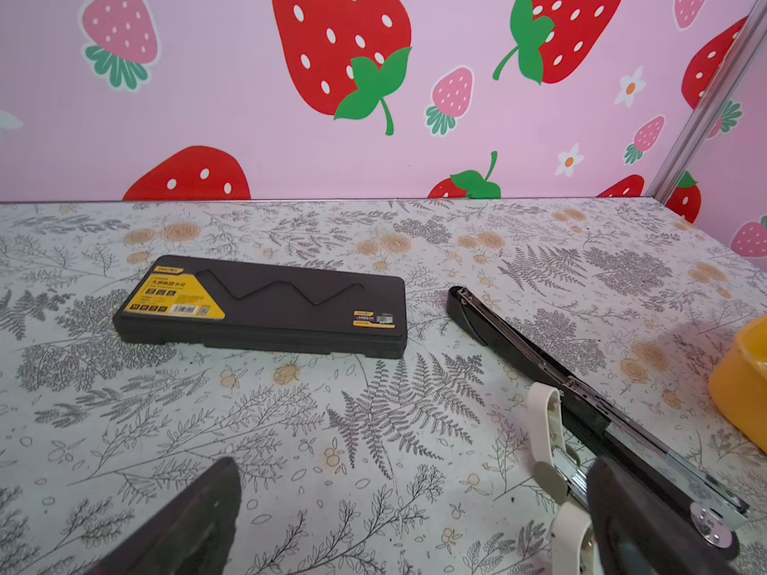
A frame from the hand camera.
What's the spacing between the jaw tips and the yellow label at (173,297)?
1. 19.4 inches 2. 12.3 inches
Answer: 2. 12.3 inches
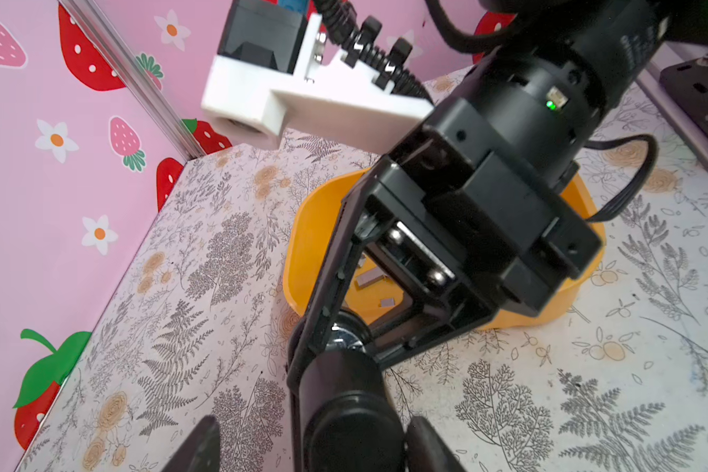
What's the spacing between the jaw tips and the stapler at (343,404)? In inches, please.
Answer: 0.6 inches
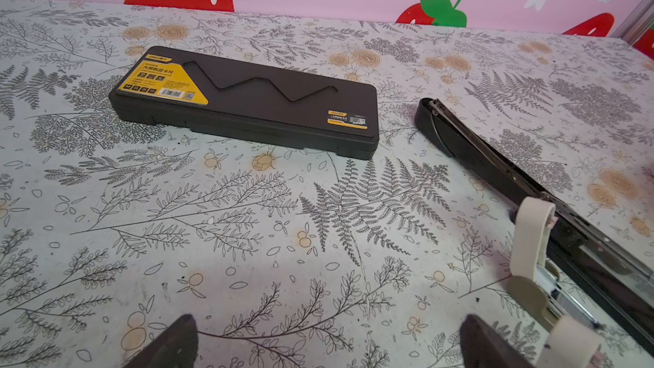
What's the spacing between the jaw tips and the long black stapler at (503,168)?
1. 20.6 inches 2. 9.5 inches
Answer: 2. 9.5 inches
